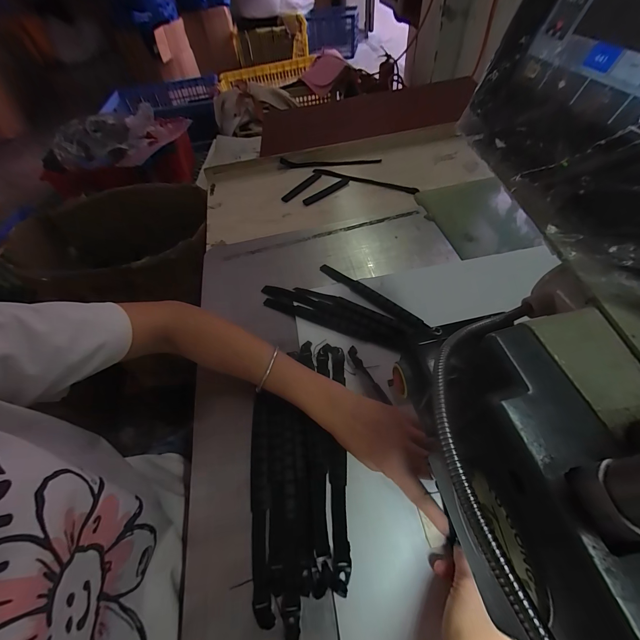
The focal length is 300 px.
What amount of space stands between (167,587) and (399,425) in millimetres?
282

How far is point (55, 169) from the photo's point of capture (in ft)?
3.124

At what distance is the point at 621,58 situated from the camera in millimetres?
134

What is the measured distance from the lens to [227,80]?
6.245ft

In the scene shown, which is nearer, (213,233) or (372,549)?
(372,549)

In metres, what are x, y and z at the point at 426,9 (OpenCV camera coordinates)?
(0.722, -2.098, 2.003)

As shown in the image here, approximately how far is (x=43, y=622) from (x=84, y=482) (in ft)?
0.268

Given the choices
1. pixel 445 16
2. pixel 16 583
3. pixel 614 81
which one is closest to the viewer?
pixel 614 81

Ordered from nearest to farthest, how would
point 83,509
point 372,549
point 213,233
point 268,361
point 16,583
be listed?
point 16,583, point 83,509, point 372,549, point 268,361, point 213,233

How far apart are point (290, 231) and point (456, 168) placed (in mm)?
393

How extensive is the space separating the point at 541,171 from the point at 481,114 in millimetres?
81

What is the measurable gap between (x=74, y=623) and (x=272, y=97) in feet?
6.031

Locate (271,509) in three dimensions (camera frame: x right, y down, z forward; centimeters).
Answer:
(-4.7, 18.4, 28.8)

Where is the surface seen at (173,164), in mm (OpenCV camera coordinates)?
(-463, -490, 933)

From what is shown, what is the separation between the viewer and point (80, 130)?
893mm

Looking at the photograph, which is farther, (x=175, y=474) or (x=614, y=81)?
(x=175, y=474)

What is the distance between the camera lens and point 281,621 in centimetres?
24.5

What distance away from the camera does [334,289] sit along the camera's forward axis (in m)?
0.452

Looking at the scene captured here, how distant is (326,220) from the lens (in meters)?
0.557

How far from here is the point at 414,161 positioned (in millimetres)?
668

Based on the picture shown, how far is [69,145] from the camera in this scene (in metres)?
0.918

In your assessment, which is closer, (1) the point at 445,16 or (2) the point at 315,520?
(2) the point at 315,520

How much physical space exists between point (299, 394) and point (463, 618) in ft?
0.667
